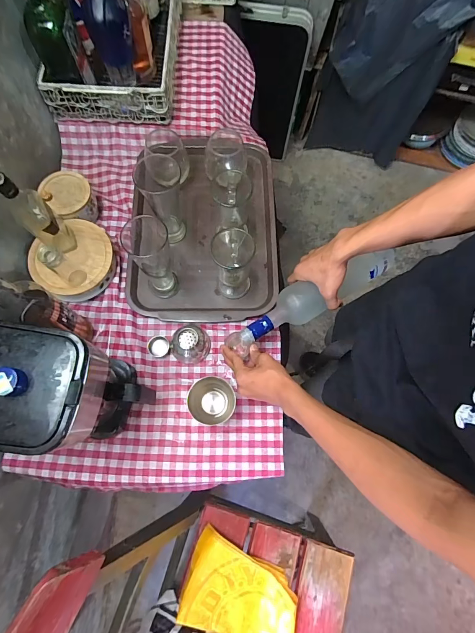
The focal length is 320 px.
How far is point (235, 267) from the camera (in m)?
0.557
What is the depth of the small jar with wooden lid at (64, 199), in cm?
64.6
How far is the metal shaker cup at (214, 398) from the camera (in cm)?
54.0
